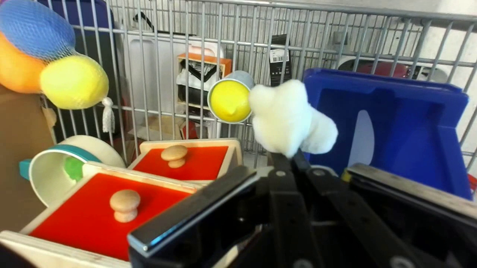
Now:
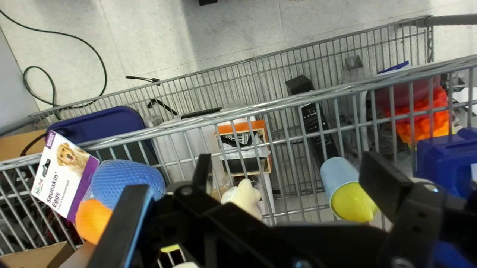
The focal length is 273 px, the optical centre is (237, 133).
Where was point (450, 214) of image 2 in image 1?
on the gripper
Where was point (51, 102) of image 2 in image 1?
out of view
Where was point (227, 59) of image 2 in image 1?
out of view
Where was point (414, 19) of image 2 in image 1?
[411, 13]
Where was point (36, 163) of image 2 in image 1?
out of view
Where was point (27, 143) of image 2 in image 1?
out of view
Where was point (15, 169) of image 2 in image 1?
out of view
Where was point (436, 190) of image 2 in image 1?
on the gripper
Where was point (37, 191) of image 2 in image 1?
out of view
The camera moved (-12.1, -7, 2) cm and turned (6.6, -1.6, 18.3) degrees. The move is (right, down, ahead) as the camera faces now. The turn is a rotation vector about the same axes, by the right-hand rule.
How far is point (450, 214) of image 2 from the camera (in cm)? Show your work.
In image 1: it moves with the camera, so can't triangulate
Estimated depth ≈ 11.1 cm
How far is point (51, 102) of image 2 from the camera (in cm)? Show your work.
In image 1: out of view, so can't triangulate
Estimated depth ≈ 107.3 cm
